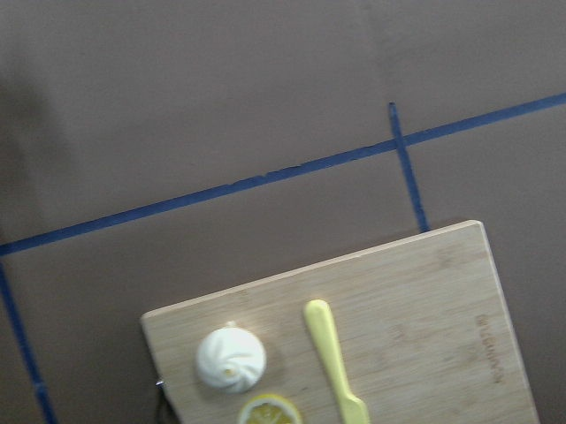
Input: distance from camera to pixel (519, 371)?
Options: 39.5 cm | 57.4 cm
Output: 39.5 cm
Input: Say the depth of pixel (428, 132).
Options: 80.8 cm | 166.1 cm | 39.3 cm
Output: 39.3 cm
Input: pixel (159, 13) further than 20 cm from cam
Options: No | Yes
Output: Yes
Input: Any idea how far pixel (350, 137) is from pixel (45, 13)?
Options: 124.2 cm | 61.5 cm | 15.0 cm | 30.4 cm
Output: 30.4 cm
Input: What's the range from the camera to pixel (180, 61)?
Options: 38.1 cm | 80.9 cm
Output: 38.1 cm
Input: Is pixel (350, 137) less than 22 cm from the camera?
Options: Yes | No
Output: No
